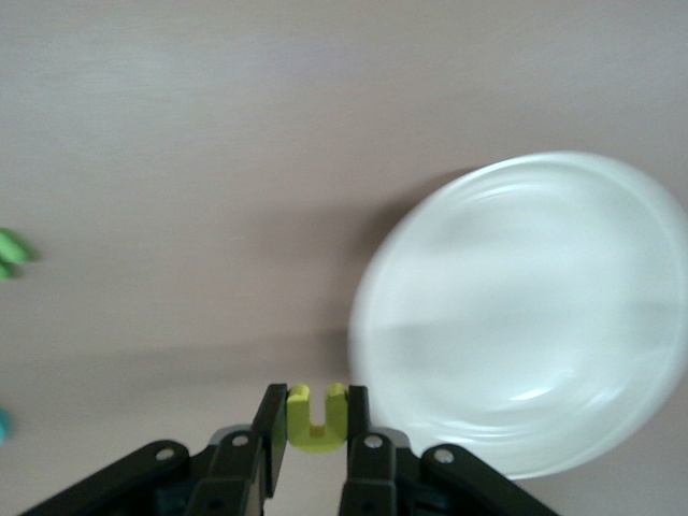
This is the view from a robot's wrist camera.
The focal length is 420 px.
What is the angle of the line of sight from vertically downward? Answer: 15 degrees.
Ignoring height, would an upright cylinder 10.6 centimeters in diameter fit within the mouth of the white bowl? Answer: Yes.
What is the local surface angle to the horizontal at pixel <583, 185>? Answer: 36 degrees.
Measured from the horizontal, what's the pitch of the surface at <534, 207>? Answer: 12 degrees.
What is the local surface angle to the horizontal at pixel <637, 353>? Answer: 31 degrees.
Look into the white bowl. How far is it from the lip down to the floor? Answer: 2.0 centimeters.
